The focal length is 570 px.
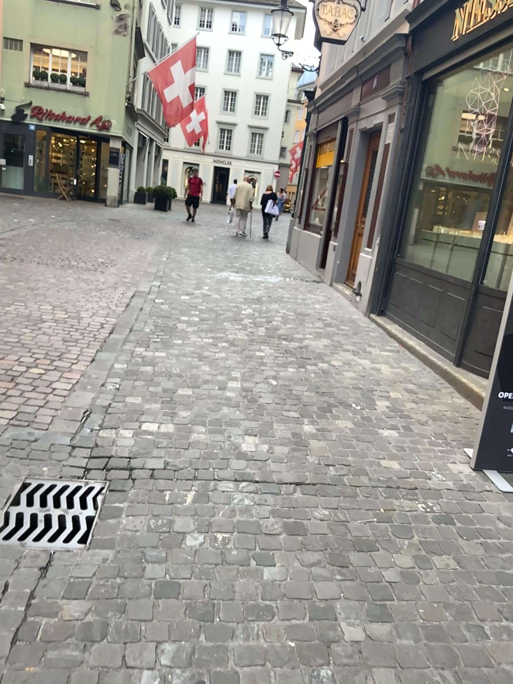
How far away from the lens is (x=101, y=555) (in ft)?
6.91

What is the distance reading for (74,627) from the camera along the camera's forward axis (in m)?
1.76

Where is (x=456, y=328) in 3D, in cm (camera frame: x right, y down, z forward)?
(171, -5, 485)

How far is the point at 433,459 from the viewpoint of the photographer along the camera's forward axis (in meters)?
3.20

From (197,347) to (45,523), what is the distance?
8.37ft

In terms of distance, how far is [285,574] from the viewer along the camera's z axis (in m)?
2.12

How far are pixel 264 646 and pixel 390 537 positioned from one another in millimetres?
851

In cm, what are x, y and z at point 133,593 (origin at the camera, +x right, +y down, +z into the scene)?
(-41, 88, 193)

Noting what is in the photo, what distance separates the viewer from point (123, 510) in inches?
95.3

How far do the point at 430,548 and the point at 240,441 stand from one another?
118 centimetres

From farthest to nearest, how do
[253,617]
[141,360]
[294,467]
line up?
[141,360] → [294,467] → [253,617]

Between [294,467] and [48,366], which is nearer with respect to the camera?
[294,467]

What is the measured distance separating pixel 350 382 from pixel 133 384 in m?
1.64

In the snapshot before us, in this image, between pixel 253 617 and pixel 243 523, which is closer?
pixel 253 617

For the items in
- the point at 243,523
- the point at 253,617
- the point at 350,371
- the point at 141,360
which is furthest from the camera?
the point at 350,371

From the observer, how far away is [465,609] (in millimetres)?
2027

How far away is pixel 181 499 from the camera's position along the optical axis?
2.54 metres

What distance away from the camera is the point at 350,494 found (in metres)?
2.73

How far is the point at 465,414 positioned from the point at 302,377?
1.19 metres

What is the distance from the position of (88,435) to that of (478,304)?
3180 mm

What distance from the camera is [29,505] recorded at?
238 cm

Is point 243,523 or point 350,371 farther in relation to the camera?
point 350,371

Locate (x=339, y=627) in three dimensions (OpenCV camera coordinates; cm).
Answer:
(28, 96, 188)
